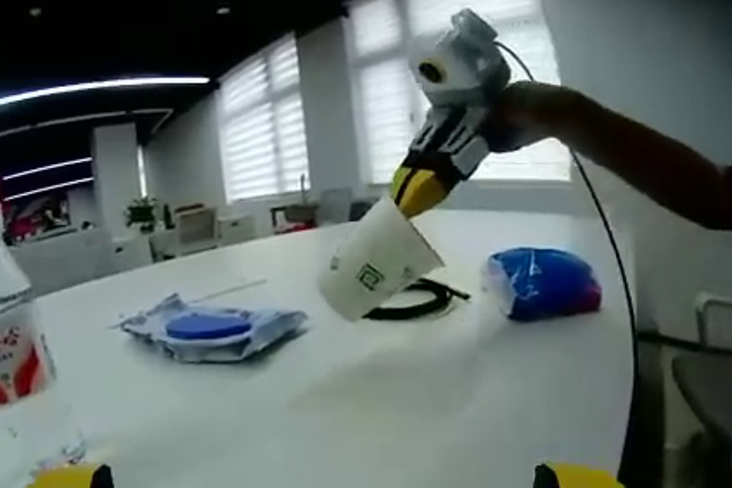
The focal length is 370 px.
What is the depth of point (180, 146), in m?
5.410
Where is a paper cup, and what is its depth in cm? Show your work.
Position in the image: (383, 255)
Endpoints: (347, 238), (395, 293)
Apparent size = √((395 - 347)² + (293 - 238)²) = 73 px
Physical size ≈ 5.2 cm
Distance from the camera = focal length · physical size / apparent size = 370 · 5.2 / 73 = 26.4 cm
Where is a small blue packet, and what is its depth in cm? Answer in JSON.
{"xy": [191, 333], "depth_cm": 36.2}
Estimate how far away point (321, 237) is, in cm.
112.1
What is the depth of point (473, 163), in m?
0.269
